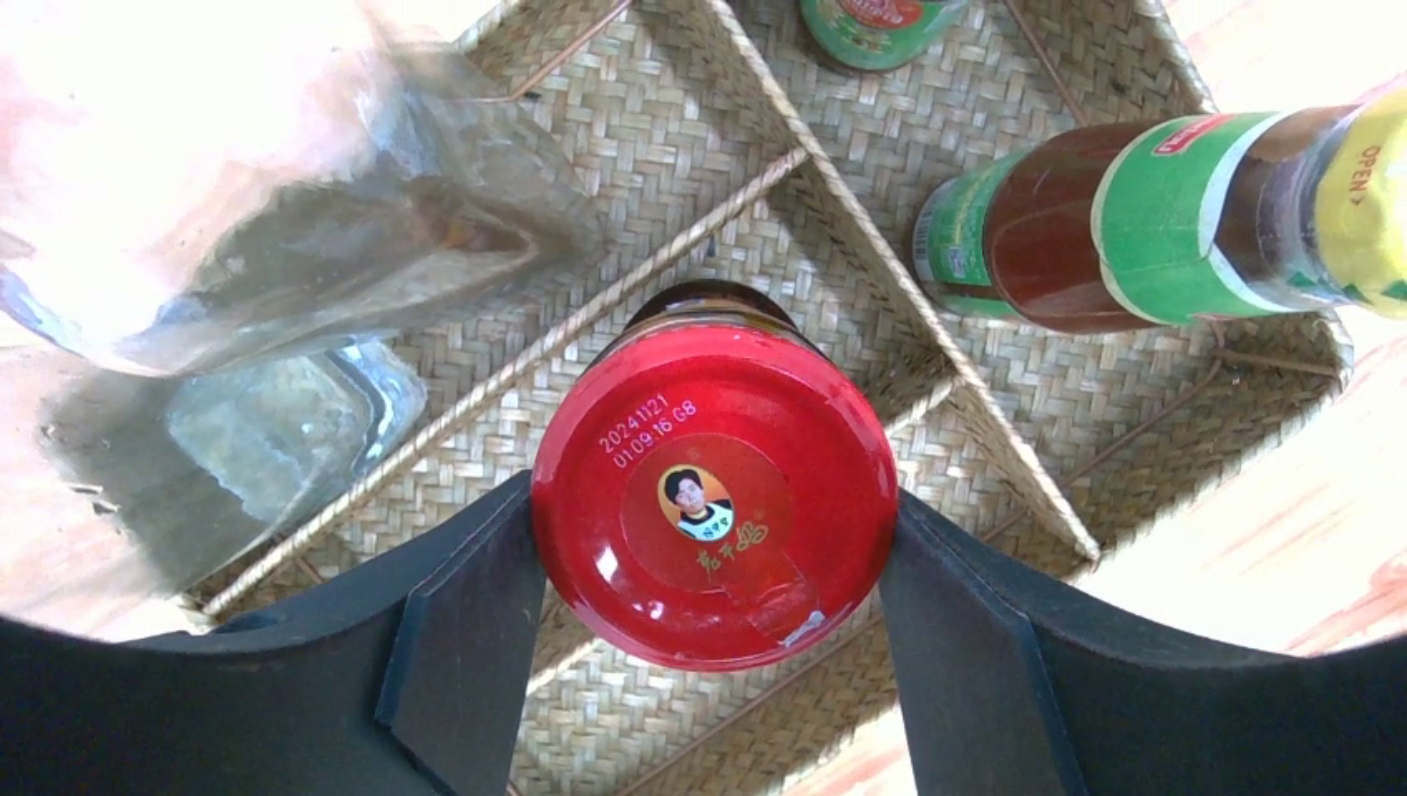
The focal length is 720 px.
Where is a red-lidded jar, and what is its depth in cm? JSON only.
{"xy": [715, 480], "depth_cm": 12.4}
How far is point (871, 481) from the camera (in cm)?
12.5
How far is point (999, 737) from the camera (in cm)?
8.2
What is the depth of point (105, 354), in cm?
8.7
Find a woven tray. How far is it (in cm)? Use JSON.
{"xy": [725, 141], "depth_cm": 26.5}
